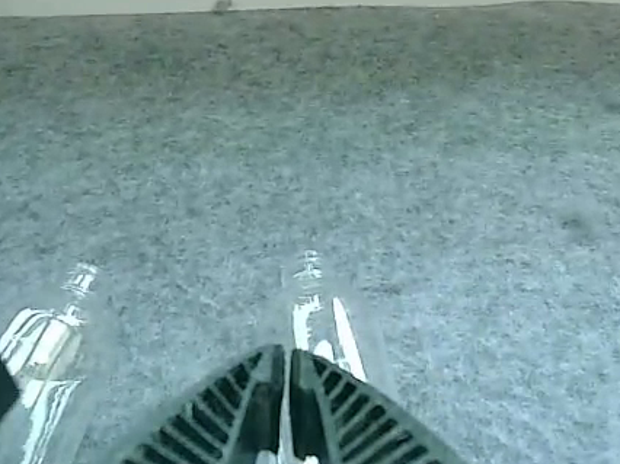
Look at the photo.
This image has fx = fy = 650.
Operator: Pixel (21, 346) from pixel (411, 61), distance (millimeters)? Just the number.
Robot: 256
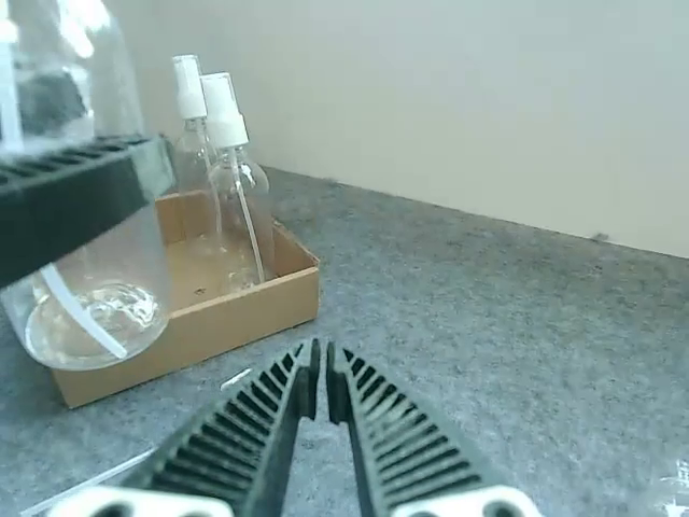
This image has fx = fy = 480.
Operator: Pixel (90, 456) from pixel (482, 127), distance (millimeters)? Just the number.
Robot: 371
